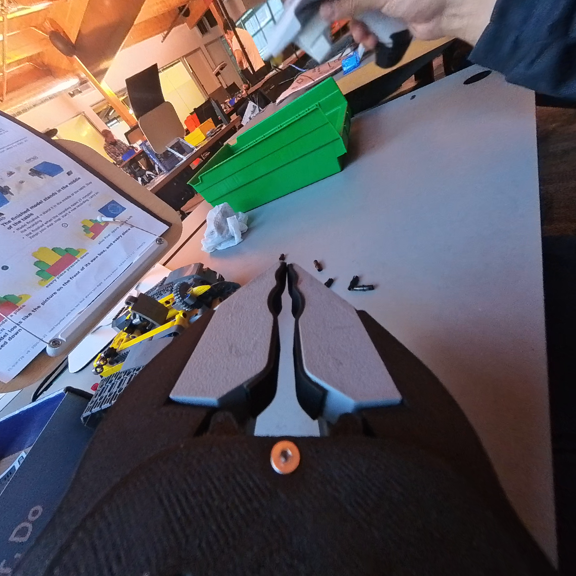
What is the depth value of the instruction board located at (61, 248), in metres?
roughly 0.343 metres

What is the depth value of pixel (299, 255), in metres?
roughly 0.305 metres

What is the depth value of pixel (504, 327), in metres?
roughly 0.145 metres

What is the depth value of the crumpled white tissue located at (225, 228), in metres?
roughly 0.431 metres

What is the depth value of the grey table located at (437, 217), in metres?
roughly 0.230 metres

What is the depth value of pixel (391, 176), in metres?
roughly 0.321 metres

